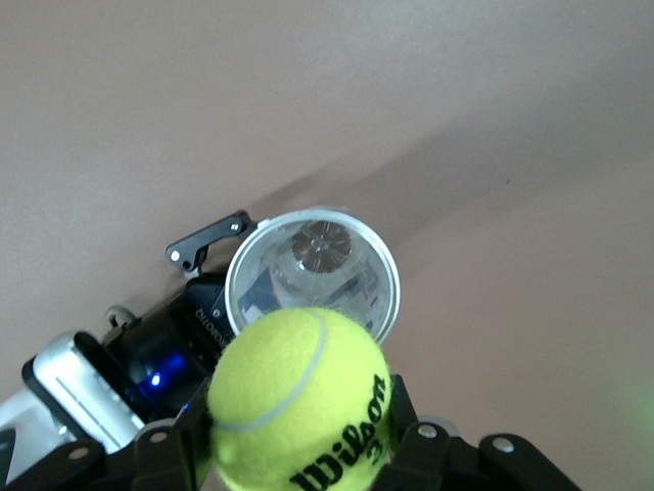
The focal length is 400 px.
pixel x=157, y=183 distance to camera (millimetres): 356
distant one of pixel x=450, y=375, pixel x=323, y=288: pixel x=450, y=375
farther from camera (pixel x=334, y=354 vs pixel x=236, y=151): pixel x=236, y=151
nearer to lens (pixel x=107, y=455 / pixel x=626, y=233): pixel x=107, y=455
